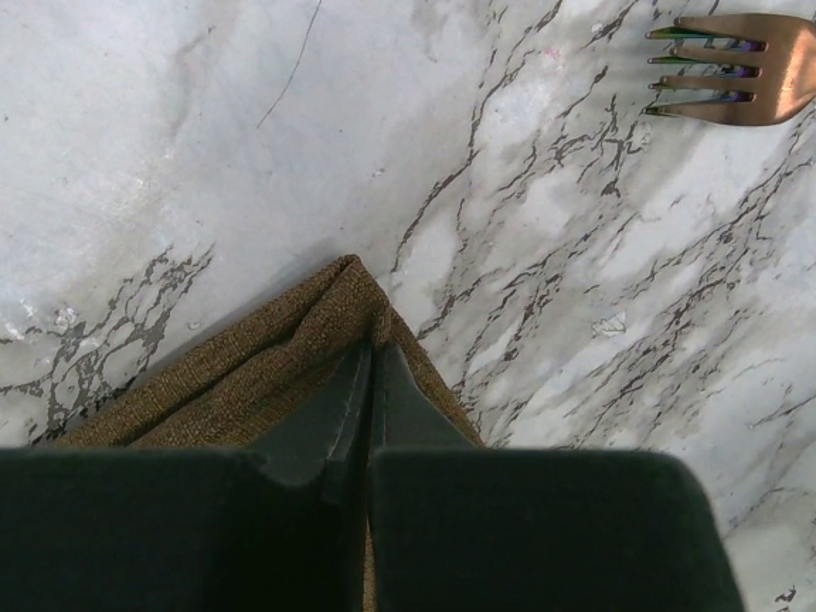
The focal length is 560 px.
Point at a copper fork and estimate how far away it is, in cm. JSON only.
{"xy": [779, 64], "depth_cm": 13.9}
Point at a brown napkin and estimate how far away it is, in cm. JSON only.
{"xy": [252, 373], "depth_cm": 14.5}
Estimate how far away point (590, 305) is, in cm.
16.3
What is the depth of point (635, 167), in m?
0.149
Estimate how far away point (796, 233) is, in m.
0.168
